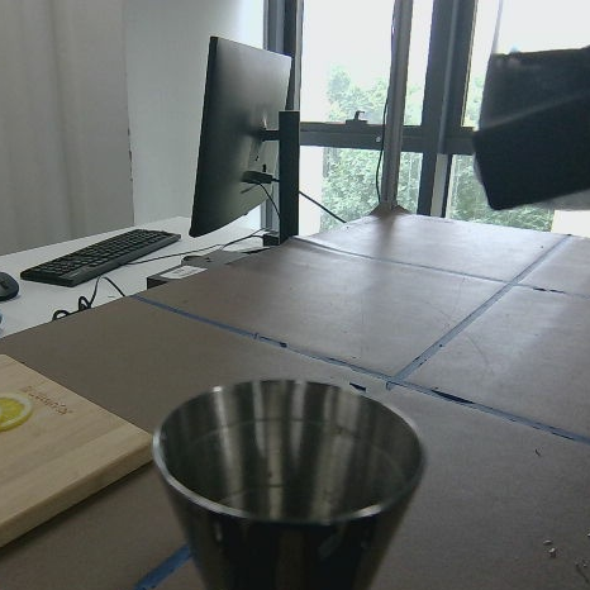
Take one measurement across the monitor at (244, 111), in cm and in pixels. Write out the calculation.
True size ≈ 31.1 cm
Edge pixels: (232, 221), (251, 47)
Apparent size = √((251 - 232)² + (221 - 47)²) = 175 px
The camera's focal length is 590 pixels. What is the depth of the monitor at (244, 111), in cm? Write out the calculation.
Distance from the camera = focal length · true size / apparent size = 590 · 31.1 / 175 = 104.9 cm
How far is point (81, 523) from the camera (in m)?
0.392
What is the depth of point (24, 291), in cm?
115.3
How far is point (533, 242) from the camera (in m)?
1.109
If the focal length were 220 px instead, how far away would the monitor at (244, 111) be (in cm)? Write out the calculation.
Distance from the camera = focal length · true size / apparent size = 220 · 31.1 / 175 = 39.1 cm
